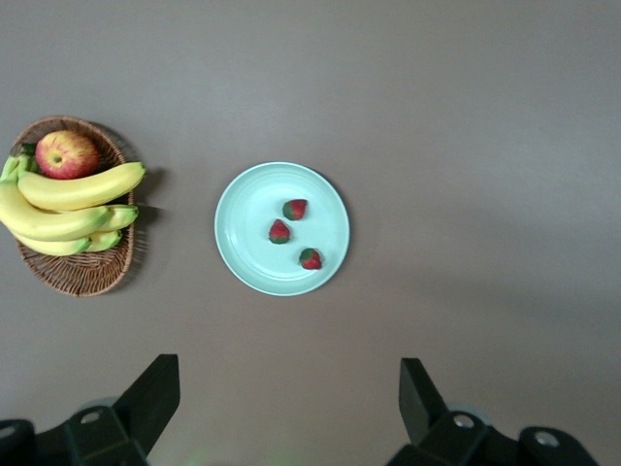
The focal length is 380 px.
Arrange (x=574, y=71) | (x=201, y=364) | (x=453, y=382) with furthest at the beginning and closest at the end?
(x=201, y=364) > (x=453, y=382) > (x=574, y=71)

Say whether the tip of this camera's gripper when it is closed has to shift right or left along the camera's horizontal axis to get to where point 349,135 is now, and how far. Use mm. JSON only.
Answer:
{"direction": "right", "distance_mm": 62}

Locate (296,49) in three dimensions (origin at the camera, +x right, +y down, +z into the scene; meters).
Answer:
(-0.024, -0.260, 0.517)

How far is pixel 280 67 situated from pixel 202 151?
0.168 m

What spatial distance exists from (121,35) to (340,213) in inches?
16.09

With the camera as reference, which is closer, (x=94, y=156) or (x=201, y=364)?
(x=94, y=156)

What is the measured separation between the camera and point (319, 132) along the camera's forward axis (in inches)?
21.13

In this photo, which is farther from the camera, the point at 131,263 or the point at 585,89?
the point at 131,263

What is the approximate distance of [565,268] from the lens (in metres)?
0.536

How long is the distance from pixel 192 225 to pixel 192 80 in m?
0.216

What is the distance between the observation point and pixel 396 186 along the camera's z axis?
0.540 metres

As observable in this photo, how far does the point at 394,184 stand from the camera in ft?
1.771

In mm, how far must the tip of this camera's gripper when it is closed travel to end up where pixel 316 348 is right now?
457

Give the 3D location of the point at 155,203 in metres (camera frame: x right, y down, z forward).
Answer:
(-0.248, -0.053, 0.589)

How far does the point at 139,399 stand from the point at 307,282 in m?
0.454

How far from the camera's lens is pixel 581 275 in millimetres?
536

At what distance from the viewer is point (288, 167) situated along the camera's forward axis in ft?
1.754

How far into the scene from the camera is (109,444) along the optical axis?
0.087 metres

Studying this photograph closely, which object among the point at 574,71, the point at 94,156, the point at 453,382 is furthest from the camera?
the point at 453,382

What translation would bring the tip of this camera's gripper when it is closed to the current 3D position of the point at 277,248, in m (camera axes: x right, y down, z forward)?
(-0.045, -0.046, 0.411)

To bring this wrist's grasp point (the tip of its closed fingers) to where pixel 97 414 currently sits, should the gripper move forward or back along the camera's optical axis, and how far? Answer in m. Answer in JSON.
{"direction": "back", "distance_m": 0.059}

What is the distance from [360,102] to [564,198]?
0.313m

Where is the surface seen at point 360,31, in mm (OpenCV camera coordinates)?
(63, -277, 503)

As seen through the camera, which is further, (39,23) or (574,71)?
(39,23)

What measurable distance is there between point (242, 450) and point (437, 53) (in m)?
0.710

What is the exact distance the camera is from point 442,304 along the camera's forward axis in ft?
1.861

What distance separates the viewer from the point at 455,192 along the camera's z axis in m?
0.532
